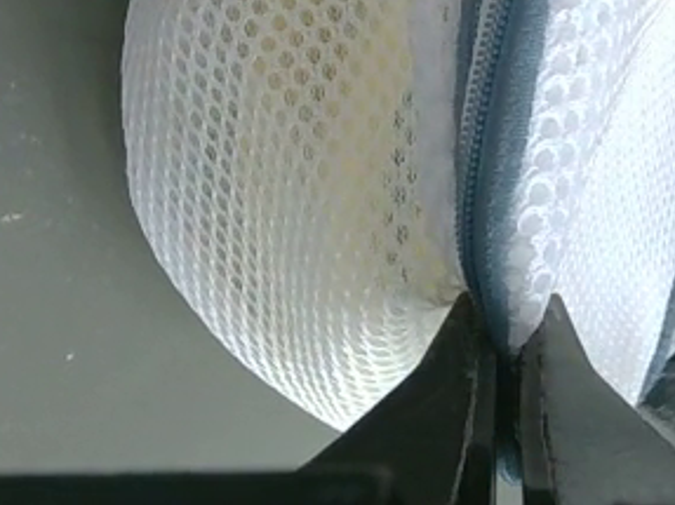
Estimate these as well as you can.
Camera-to-spot at [302, 210] range? Answer in a sentence.
Answer:
Along the camera's viewing axis, the spot at [302, 210] is 156 mm out.
Work out how far the spot at [645, 315] is from the camera's viewpoint. Answer in a sentence.
Answer:
The spot at [645, 315] has a depth from the camera of 210 mm.
Length of the straight line joining the spot at [146, 334] and the spot at [530, 240]? Answer in a sentence.
Answer:
Measured in 3D, the distance from the spot at [146, 334] to the spot at [530, 240] is 139 mm.
I'd like the distance from the camera to the laundry bag at pixel [328, 78]. Answer in a sentence.
Answer:
The camera sees the laundry bag at pixel [328, 78] at a depth of 147 mm.
Give the 3D distance separating the spot at [74, 69] and the laundry bag at pixel [328, 78]. Answer in a sentence.
Answer:
The distance of the spot at [74, 69] from the laundry bag at pixel [328, 78] is about 72 mm.
Measure the straight-line distance from the spot at [636, 163] to the spot at [645, 315]. Answer in a sentence.
Answer:
The spot at [636, 163] and the spot at [645, 315] are 46 mm apart.
Depth difference? the spot at [636, 163] vs. the spot at [396, 278]. Answer in a sentence.
Answer:
Subtracting the depth of the spot at [396, 278] from that of the spot at [636, 163] gives 35 mm.
If I'm looking through this camera, how far away is the spot at [530, 240]? Answer in a sentence.
Answer:
The camera sees the spot at [530, 240] at a depth of 120 mm.
